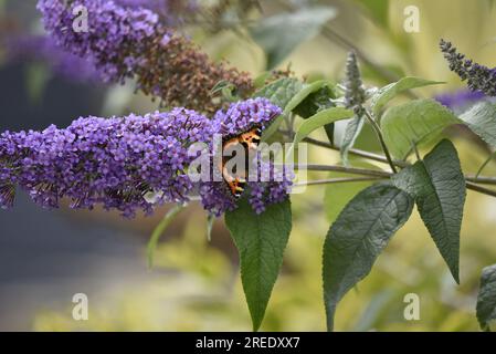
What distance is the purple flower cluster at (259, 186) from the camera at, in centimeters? 78.8 cm.
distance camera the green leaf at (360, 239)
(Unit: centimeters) 77.0 cm.
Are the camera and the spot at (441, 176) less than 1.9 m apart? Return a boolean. True
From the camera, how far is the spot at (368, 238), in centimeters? 76.8 cm.
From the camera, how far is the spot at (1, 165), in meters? 0.774 m.
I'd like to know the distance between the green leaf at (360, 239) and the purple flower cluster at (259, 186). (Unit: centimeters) 7.3 cm.
